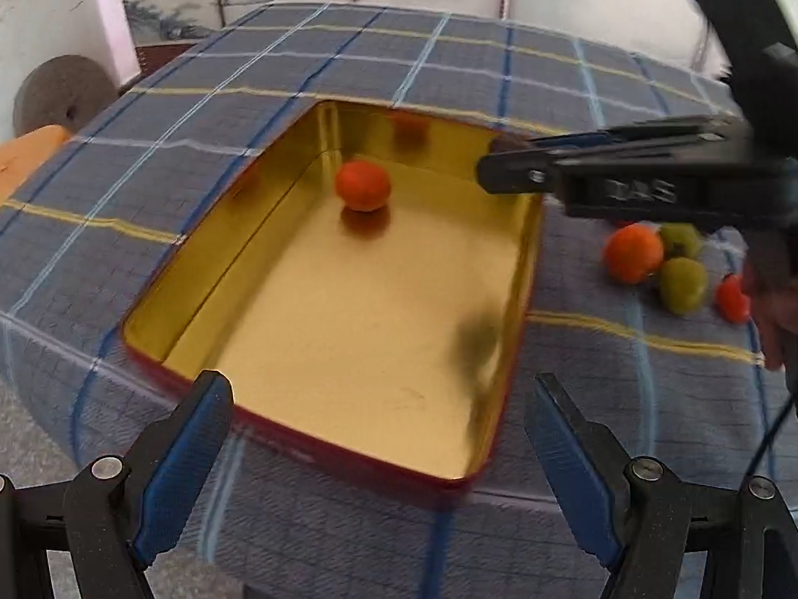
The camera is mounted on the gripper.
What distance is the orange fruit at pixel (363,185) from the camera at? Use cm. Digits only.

28.8

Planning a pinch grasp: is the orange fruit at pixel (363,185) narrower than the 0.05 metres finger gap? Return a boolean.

True

